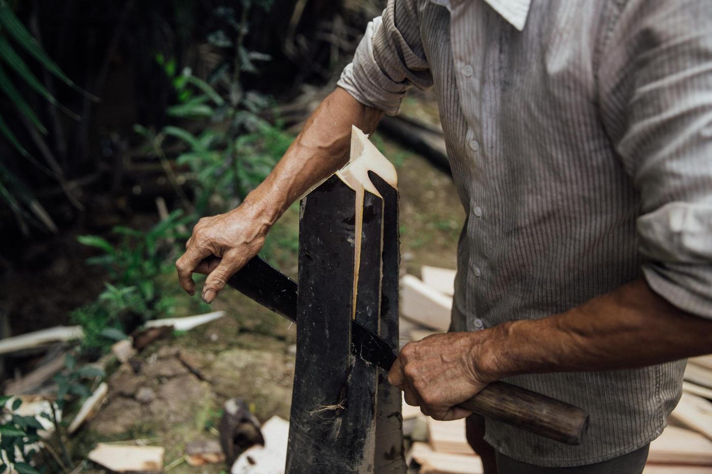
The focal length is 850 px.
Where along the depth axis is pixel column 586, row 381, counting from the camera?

110.5 cm

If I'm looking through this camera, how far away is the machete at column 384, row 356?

109.5 cm

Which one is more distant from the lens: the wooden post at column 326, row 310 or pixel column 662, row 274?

the wooden post at column 326, row 310

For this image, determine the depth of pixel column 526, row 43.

96.5 cm

